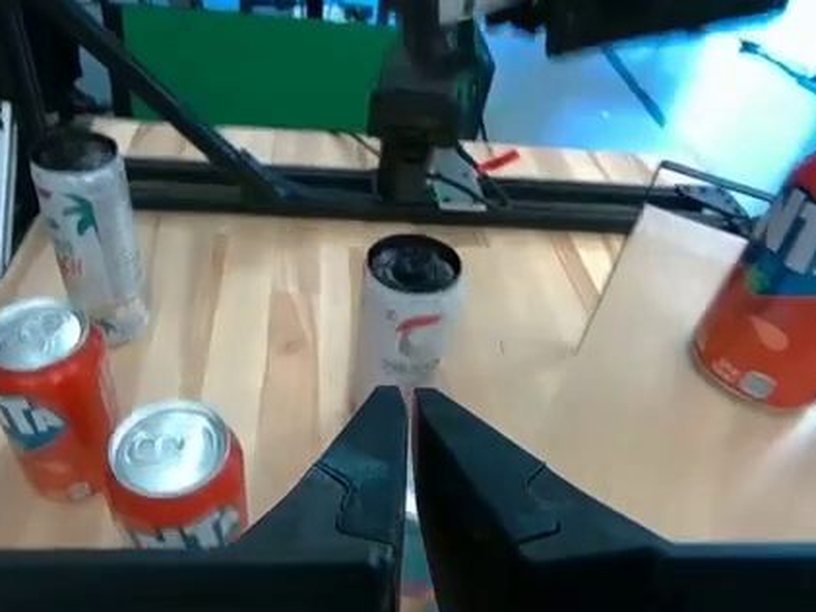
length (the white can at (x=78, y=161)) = 6 in
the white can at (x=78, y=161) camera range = 16 in
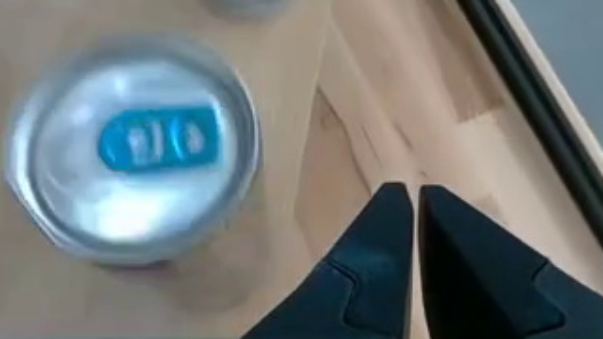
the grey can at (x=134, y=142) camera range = 5 in
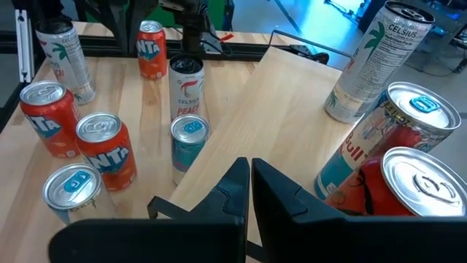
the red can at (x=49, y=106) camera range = 13 in
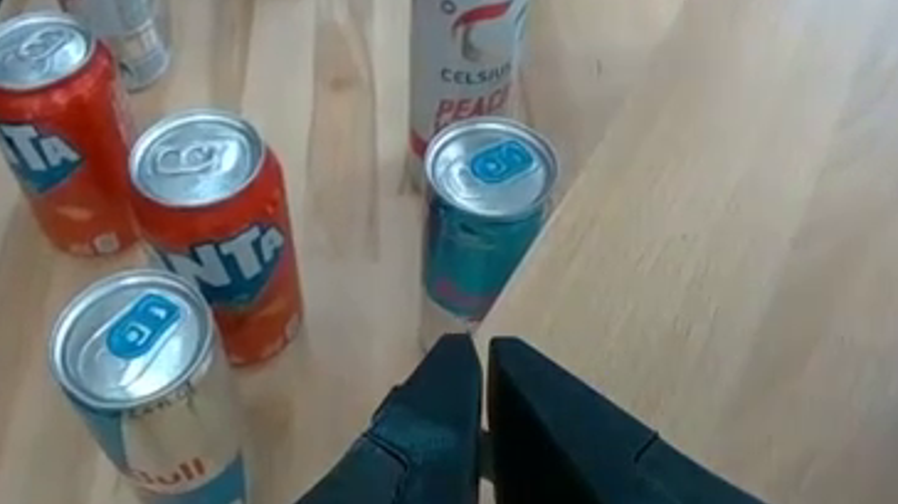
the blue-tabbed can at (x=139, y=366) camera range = 10 in
